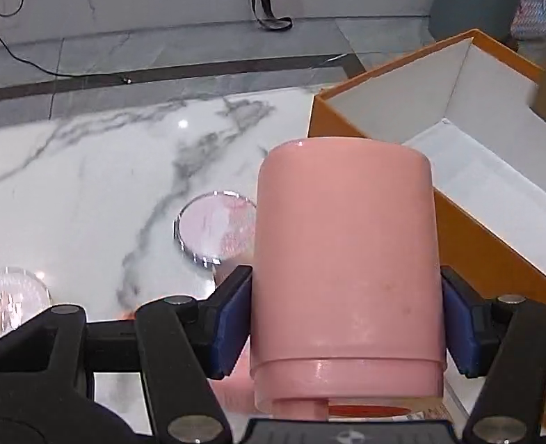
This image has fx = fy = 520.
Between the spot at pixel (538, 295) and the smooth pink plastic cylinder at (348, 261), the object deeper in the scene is the spot at pixel (538, 295).
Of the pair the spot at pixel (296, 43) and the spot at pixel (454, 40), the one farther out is the spot at pixel (296, 43).
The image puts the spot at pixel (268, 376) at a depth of 124 millimetres.
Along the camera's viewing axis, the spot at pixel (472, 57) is 459 millimetres out.
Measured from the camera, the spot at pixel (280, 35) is 1375 millimetres away.
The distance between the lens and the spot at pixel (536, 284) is 264 millimetres.
